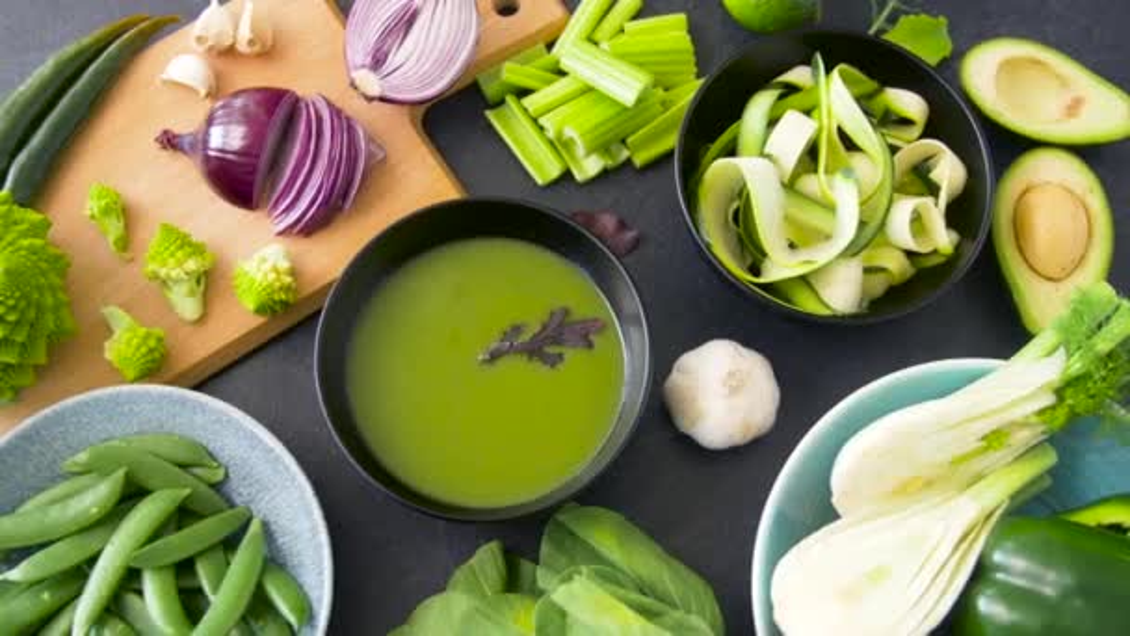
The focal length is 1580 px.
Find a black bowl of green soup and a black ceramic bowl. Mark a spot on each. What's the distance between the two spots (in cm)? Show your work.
Black bowl of green soup: pixel (484, 359), depth ~ 78.0 cm
Black ceramic bowl: pixel (445, 233), depth ~ 79.7 cm
Gap across the image ~ 6.7 cm
Depth gap = 79.7 - 78.0 = 1.7 cm
Total distance = sqrt(gap across the image**2 + depth gap**2) = sqrt(6.7**2 + 1.7**2) = 6.9 cm
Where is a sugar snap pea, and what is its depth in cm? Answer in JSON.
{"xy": [147, 473], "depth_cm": 75.5}
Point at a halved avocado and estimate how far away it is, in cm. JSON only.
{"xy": [1051, 231], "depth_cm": 80.3}
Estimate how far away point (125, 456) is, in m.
0.752
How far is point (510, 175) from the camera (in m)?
0.853
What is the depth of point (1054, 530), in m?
0.667
